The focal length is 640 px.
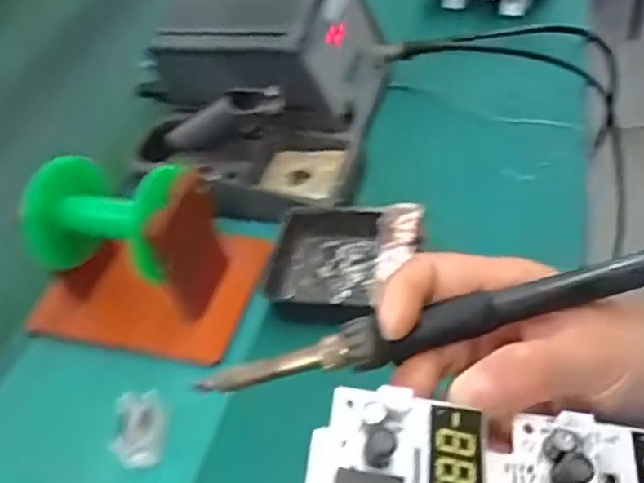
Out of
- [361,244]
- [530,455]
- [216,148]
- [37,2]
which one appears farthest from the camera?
[37,2]

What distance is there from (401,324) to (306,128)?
0.931 ft

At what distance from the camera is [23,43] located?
106.3 centimetres

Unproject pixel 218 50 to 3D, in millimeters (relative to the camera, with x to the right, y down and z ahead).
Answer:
(-73, -134, 455)

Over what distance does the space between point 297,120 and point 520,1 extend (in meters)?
0.260

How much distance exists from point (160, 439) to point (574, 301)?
230 millimetres

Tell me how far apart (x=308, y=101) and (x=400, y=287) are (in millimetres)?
267

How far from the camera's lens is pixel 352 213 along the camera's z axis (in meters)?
0.420

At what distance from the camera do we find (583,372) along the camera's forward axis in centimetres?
21.4

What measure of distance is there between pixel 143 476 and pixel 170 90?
295 millimetres

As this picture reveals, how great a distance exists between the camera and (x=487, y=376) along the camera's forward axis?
21.1cm

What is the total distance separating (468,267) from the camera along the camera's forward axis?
0.243 metres

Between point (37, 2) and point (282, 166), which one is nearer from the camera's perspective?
point (282, 166)

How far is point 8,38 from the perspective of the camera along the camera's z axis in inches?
41.82

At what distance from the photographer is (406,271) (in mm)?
234

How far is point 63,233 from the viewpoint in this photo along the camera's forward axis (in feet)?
1.271

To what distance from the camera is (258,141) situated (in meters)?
0.484

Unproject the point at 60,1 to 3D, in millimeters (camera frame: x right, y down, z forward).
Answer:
(-399, -368, 998)

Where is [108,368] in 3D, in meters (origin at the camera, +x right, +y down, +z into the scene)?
(-0.136, 0.081, 0.415)

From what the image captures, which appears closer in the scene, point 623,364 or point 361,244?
point 623,364

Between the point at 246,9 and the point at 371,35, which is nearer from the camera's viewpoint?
the point at 246,9

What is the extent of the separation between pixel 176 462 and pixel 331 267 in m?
0.155

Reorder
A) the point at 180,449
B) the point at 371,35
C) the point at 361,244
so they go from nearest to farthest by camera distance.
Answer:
1. the point at 180,449
2. the point at 361,244
3. the point at 371,35
